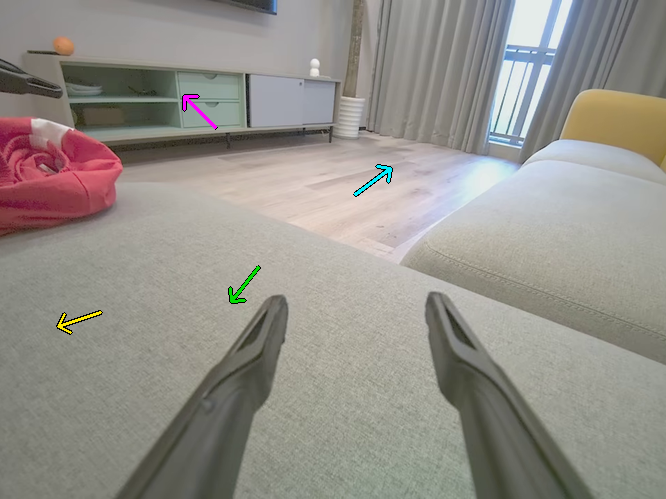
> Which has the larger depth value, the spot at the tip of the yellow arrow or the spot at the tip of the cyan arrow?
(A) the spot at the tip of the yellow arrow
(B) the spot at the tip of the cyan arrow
(B)
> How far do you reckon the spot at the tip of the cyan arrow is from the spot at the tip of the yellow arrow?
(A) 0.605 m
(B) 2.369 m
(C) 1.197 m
(B)
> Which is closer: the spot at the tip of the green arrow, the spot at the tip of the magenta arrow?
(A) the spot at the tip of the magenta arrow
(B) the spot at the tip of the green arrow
(B)
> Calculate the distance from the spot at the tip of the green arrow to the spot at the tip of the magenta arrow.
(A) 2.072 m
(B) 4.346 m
(A)
